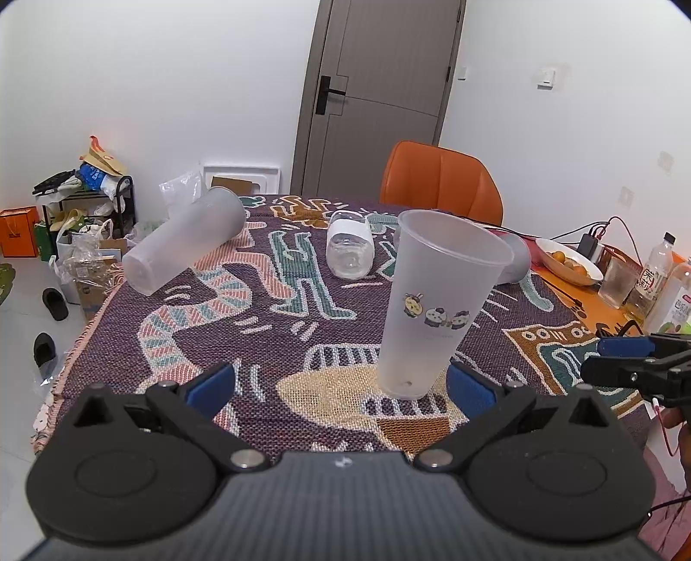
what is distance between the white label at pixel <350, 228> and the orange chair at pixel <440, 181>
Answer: roughly 0.75 metres
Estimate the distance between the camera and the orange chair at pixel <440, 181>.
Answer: The orange chair at pixel <440, 181> sits about 1.04 metres away.
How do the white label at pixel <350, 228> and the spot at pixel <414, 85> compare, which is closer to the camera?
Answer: The white label at pixel <350, 228> is nearer the lens.
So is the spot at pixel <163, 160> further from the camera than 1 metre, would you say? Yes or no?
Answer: yes
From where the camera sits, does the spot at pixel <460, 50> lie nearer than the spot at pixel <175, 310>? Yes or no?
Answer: no
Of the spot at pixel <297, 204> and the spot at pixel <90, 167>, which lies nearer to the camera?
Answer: The spot at pixel <297, 204> is closer.
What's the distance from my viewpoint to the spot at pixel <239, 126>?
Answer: Depth: 1.60 metres.
